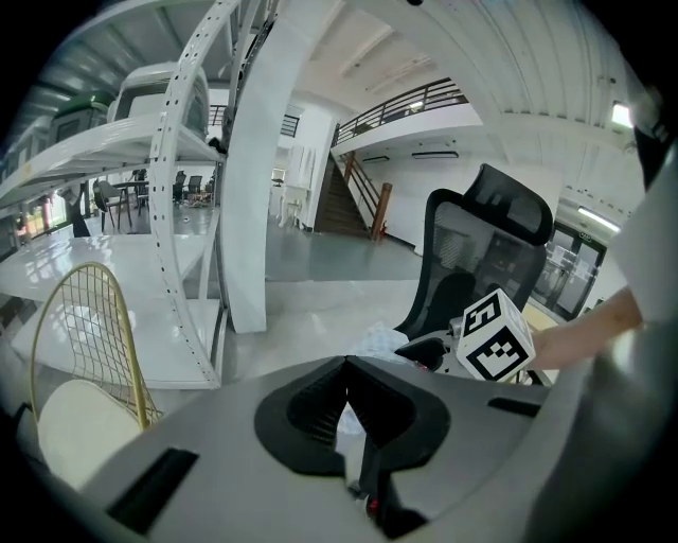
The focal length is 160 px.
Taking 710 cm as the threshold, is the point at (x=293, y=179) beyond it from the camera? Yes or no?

no

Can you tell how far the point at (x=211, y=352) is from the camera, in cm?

about 62.1 cm

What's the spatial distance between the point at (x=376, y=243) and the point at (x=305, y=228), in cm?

about 142.0 cm

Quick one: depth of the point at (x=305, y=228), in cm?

about 274.4 cm

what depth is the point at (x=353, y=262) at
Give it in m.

about 1.804 m

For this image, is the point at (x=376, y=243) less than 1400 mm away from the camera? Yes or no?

no

